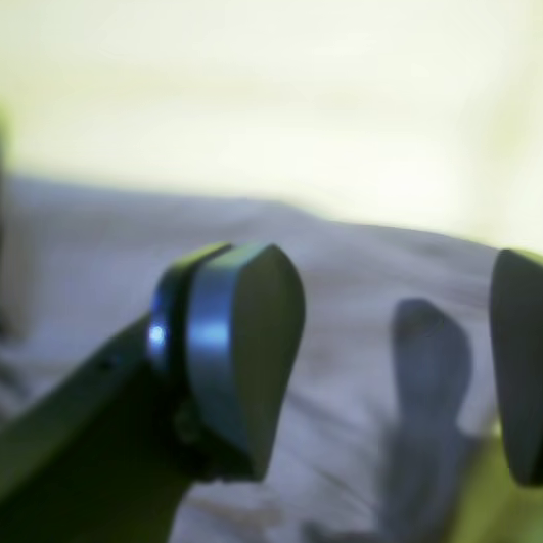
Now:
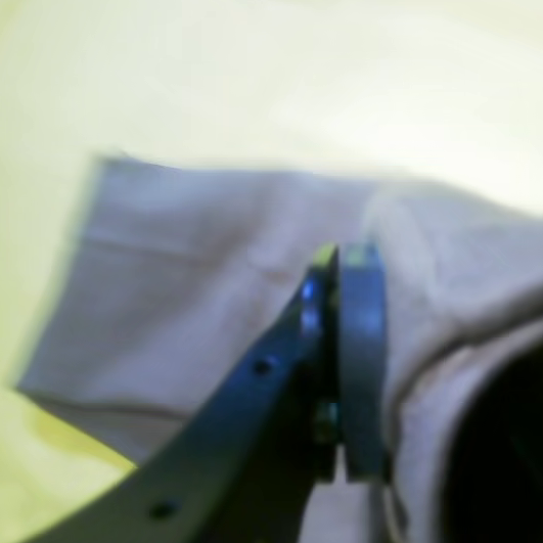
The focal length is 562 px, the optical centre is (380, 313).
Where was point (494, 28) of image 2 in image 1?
out of view
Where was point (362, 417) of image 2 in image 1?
on the gripper
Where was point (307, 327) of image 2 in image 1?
on the gripper
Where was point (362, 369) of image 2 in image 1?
moved
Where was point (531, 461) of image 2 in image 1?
on the gripper
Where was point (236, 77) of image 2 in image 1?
out of view
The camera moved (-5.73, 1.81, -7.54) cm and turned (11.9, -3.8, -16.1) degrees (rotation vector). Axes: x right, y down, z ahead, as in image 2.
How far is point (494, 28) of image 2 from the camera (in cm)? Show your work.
Same point in image 1: out of view, so can't triangulate
Depth by eye ≈ 32.4 cm
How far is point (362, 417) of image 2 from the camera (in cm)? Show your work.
Same point in image 1: it moves with the camera, so can't triangulate
Depth by eye ≈ 9.3 cm
